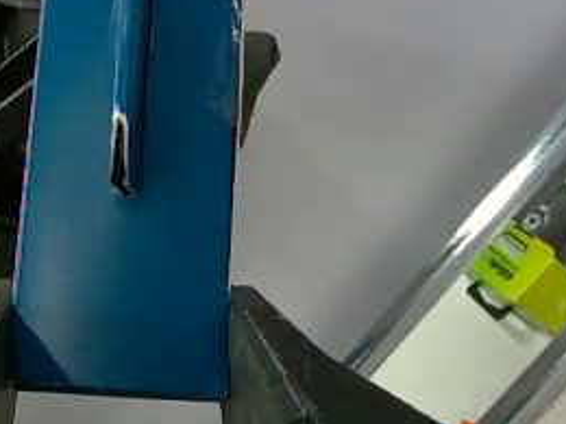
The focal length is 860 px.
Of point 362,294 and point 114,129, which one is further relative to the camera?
point 362,294

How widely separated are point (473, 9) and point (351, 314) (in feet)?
1.058

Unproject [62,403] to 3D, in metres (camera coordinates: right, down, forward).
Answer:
(-0.222, 0.194, 0.848)

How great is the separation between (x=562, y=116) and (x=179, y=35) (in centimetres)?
16.2

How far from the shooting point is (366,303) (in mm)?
915

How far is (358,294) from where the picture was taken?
909 millimetres

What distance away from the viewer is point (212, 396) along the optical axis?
131mm

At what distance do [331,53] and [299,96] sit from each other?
4.9 cm

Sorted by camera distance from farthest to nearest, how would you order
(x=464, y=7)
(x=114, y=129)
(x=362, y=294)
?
(x=362, y=294), (x=464, y=7), (x=114, y=129)

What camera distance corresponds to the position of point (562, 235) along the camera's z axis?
0.682 metres

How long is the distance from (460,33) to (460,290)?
0.240 m

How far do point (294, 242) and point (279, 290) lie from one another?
0.053 metres

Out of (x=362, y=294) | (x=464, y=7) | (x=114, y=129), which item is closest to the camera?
(x=114, y=129)

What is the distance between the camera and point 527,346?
0.720 meters

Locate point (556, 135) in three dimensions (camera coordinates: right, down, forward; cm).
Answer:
(7.9, -2.3, 27.0)

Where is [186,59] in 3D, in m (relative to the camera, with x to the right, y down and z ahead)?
(-0.016, -0.025, 0.140)

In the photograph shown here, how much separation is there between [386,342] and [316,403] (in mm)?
186

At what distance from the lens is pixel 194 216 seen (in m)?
0.136

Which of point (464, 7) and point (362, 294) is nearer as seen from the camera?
point (464, 7)

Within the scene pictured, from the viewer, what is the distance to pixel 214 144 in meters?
0.138

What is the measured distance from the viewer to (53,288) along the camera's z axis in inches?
5.14

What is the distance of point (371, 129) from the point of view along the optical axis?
849mm
